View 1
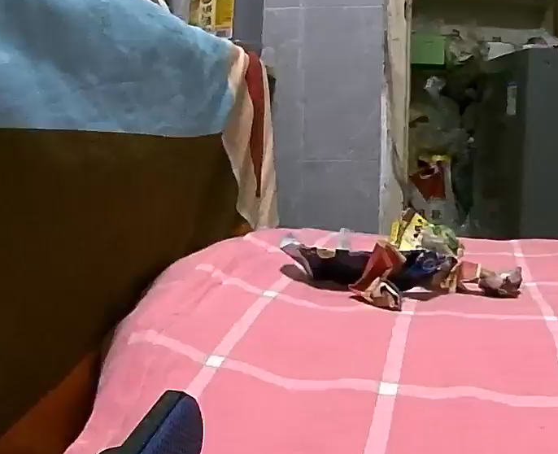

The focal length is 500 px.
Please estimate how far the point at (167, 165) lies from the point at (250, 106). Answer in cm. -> 28.5 centimeters
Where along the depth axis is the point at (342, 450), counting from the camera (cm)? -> 21.7 centimeters
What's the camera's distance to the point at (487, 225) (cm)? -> 153.5 centimeters
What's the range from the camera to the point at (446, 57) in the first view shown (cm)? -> 189.8 centimeters
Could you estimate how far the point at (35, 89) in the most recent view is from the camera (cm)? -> 25.6 centimeters
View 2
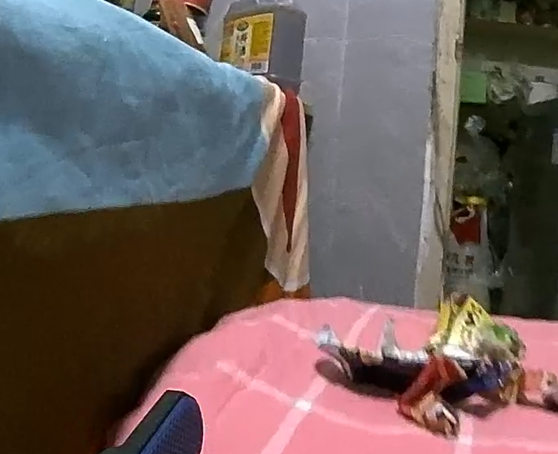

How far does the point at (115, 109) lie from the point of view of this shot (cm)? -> 26.9 centimeters
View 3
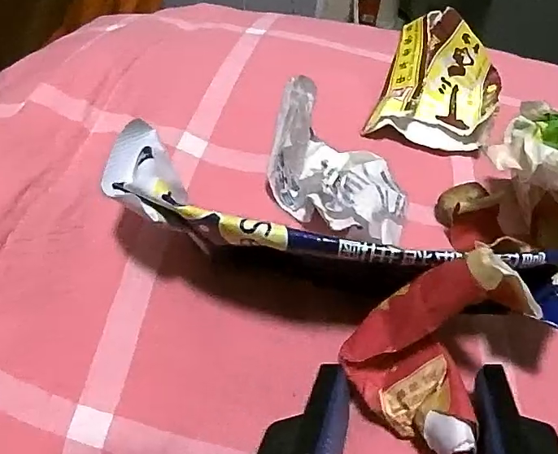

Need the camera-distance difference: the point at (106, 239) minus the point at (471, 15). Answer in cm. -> -87.3 centimeters
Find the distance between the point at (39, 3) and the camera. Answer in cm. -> 28.2 centimeters
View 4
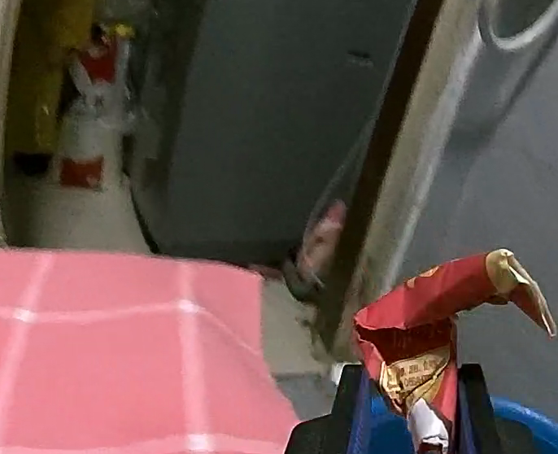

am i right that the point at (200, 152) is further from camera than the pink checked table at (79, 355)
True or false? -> true
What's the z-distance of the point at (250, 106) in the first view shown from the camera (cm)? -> 71.5 centimeters
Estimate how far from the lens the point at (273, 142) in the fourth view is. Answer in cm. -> 115.5 centimeters
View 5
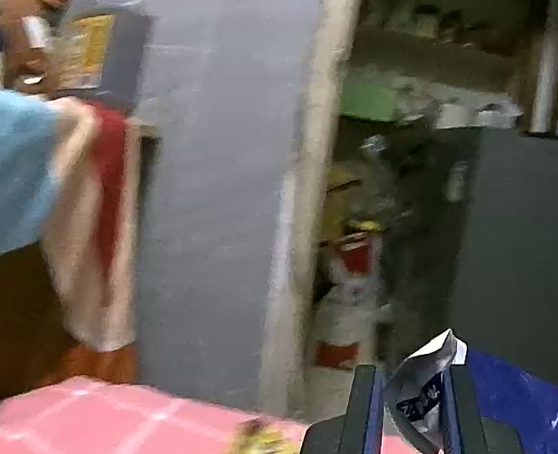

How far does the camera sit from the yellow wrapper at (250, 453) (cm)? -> 33.2 centimeters
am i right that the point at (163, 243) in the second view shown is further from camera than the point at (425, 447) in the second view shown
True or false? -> true
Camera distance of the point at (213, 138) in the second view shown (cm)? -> 41.5 centimeters
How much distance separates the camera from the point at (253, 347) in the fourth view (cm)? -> 31.7 centimeters
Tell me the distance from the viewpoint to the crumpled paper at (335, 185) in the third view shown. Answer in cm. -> 15.5 centimeters
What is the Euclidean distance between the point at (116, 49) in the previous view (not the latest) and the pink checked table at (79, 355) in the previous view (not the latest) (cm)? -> 140.8 centimeters
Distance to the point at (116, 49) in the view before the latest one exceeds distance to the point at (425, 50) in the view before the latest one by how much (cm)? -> 64.2 centimeters
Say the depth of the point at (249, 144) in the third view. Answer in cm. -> 18.3 centimeters
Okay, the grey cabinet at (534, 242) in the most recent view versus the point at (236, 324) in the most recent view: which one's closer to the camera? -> the point at (236, 324) in the most recent view
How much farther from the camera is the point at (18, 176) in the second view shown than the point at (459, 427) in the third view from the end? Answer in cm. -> 10.4 centimeters
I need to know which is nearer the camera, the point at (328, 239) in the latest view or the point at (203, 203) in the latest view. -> the point at (203, 203) in the latest view
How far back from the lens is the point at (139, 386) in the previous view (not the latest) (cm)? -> 23.9 centimeters
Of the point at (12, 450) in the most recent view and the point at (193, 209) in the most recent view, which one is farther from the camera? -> the point at (193, 209) in the most recent view
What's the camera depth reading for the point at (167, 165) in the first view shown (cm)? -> 46.2 centimeters
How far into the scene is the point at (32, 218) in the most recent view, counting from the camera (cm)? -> 40.7 centimeters
